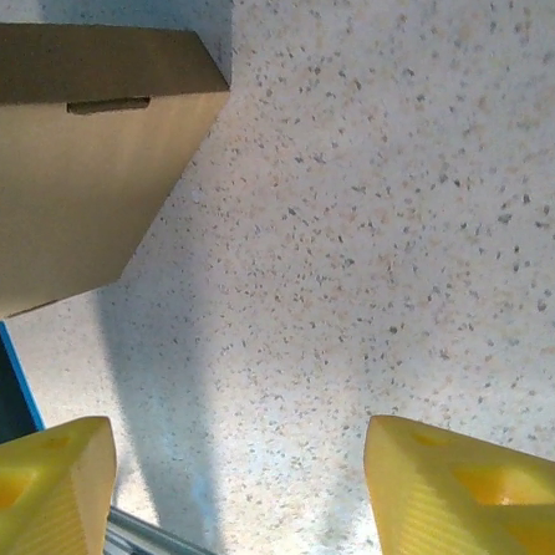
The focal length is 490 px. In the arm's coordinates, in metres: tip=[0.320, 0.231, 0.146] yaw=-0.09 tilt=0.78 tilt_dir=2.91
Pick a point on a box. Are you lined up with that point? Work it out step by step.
Box: at (44, 138)
Where the gripper would land if lowered straight down: (491, 258)
Gap right in the image ≈ -0.146 m
Gap up in the image ≈ 0.043 m
Image right, in the arm's axes = (cos(yaw), sin(yaw)) = (cos(-0.09), sin(-0.09)) = (0.996, -0.090)
Image up, in the arm's axes = (-sin(yaw), cos(yaw)) = (0.090, 0.996)
Move = gap right × image right + gap up × image up = -0.146 × (0.996, -0.090) + 0.043 × (0.090, 0.996) = (-0.142, 0.056) m
New position = tip + move = (0.320, 0.231) + (-0.142, 0.056) = (0.178, 0.287) m
Distance to move = √((-0.142)² + 0.056²) = 0.153 m
Lined up (within 0.02 m)? 0.153 ≥ 0.02, so no
